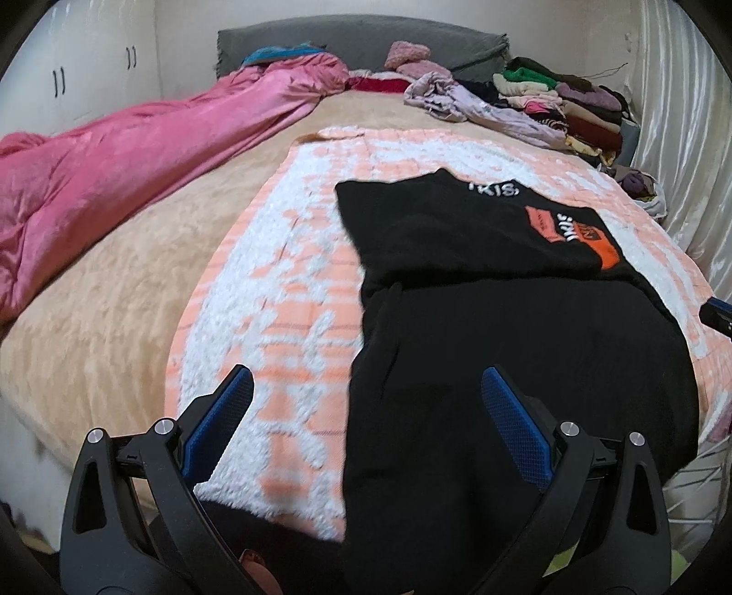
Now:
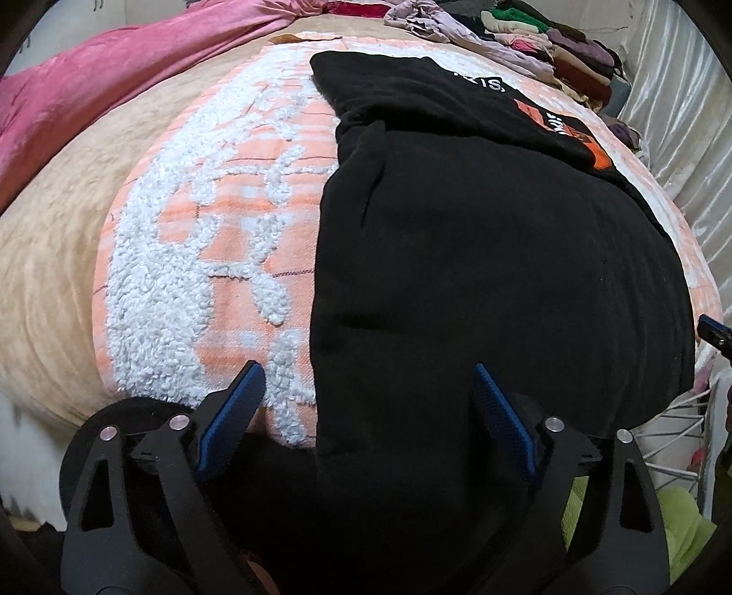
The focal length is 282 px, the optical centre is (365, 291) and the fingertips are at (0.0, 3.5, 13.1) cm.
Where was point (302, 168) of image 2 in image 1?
[332, 340]
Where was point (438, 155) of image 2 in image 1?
[446, 319]
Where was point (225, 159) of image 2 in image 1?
[267, 323]
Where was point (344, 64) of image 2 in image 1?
[365, 199]
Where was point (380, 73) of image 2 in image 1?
[398, 212]
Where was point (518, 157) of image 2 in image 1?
[523, 293]
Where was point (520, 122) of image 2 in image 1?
[530, 248]
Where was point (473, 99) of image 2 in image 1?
[484, 230]
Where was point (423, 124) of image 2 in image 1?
[437, 277]
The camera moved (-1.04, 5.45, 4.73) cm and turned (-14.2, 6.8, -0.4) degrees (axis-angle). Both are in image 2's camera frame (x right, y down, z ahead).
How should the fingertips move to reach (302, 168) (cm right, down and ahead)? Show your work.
Match in image 1: (332, 340)
Lens distortion: too large to triangulate
Depth ~ 14.6 cm
Right of the camera ~ -3.6 cm
Down from the camera ~ -6.9 cm
Offset = (right, down, depth) - fingertips = (-3.6, -6.9, 14.6) - (0.0, 3.5, 13.1) = (-3.6, -10.4, 1.5) cm
Between the fingers? no
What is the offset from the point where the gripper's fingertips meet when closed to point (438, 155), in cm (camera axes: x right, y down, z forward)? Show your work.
Match in image 1: (446, 319)
Lens distortion: too large to triangulate
Depth ~ 15.5 cm
Right of the camera ~ 4.5 cm
Down from the camera ~ -8.4 cm
Offset = (right, down, depth) - fingertips = (4.5, -8.4, 15.5) - (0.0, 3.5, 13.1) = (4.5, -11.9, 2.4) cm
Between the fingers? no
